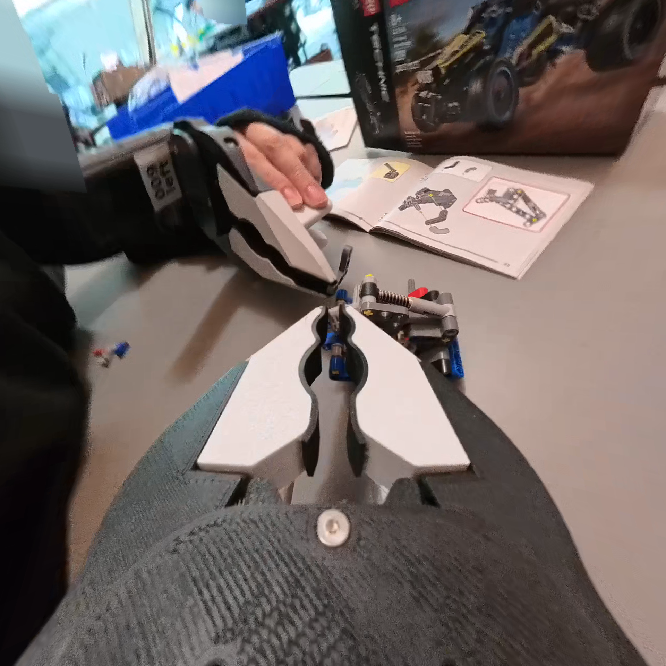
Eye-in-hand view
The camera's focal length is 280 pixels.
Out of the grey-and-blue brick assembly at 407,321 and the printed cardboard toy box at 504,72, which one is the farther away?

printed cardboard toy box

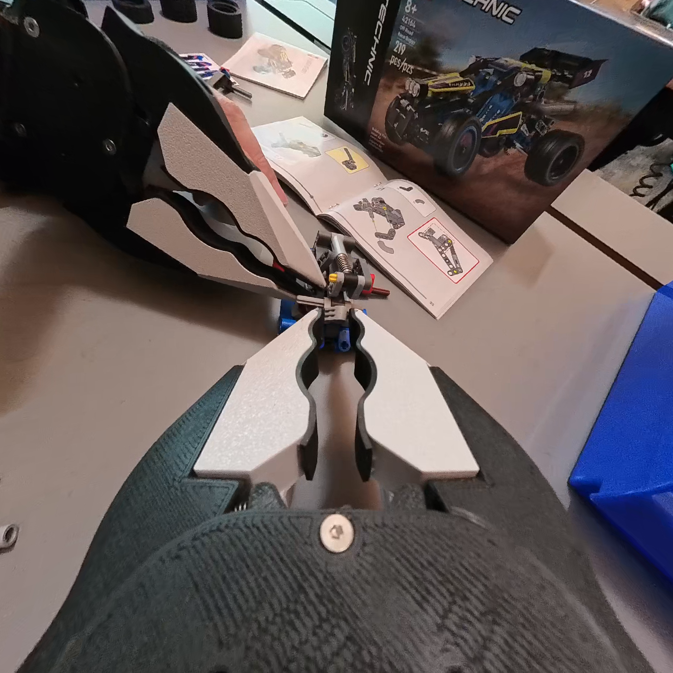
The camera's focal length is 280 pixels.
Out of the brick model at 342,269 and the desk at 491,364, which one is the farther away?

desk

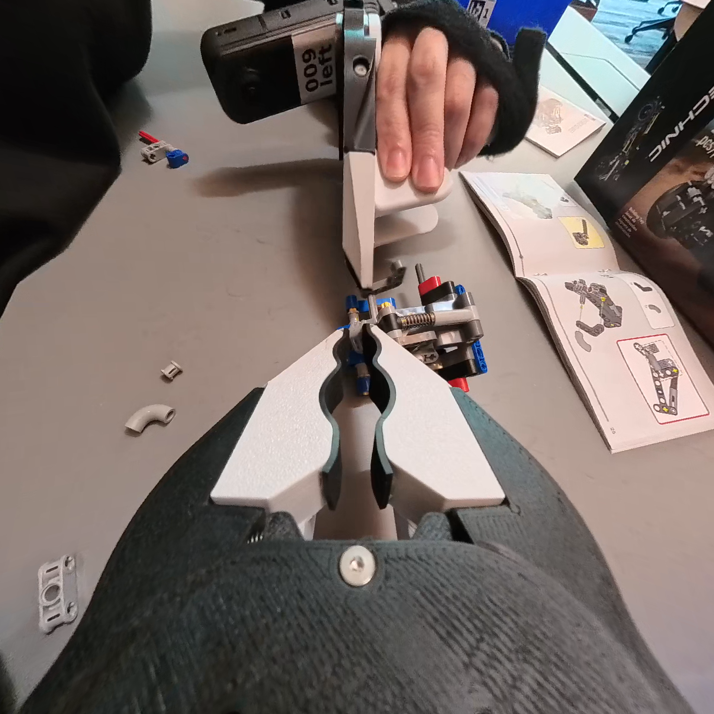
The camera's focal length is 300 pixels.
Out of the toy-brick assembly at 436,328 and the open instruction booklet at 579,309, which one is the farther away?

open instruction booklet

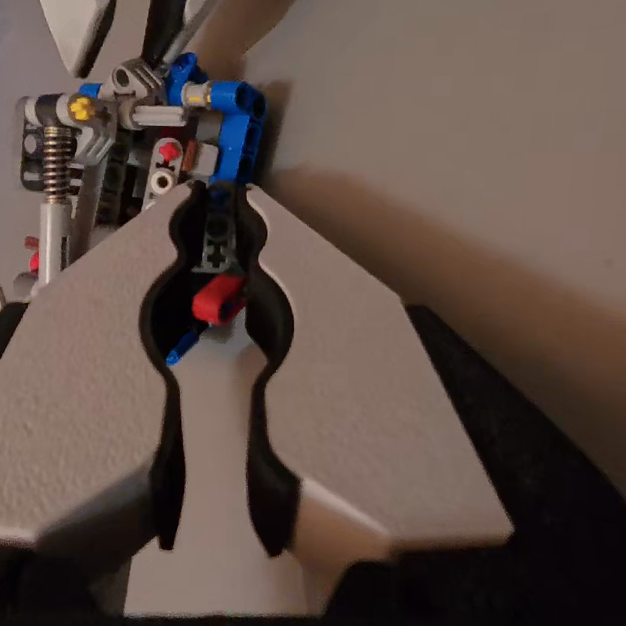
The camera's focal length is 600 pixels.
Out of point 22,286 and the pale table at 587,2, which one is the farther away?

point 22,286

